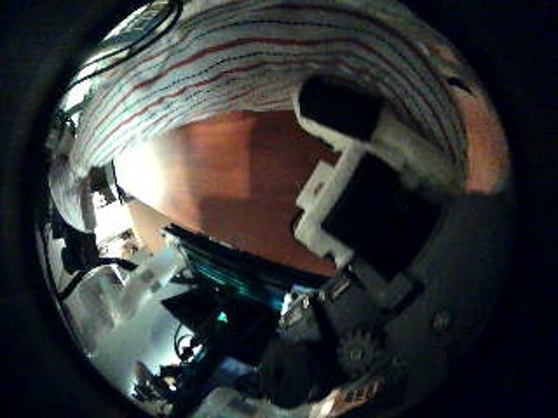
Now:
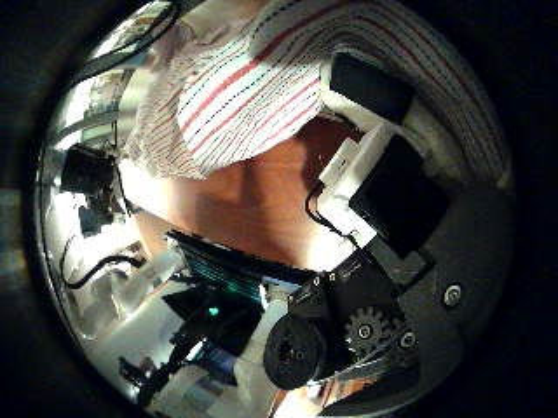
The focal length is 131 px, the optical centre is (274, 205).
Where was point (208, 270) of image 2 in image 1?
[212, 272]
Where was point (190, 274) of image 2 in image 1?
[192, 274]
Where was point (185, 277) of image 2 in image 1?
[186, 279]
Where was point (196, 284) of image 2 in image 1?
[197, 285]
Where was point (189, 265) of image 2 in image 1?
[191, 265]
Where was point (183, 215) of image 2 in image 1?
[198, 213]
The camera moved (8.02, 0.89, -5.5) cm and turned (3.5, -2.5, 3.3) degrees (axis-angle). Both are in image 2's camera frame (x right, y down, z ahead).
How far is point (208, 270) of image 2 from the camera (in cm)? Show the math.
In image 1: (212, 272)
Lens distortion: too large to triangulate
Estimated depth ≈ 38.2 cm
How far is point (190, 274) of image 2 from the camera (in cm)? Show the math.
In image 1: (192, 274)
Lens distortion: too large to triangulate
Estimated depth ≈ 44.9 cm
